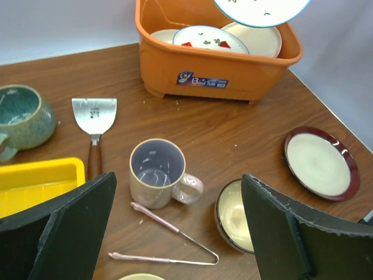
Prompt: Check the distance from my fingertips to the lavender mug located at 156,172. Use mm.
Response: 307 millimeters

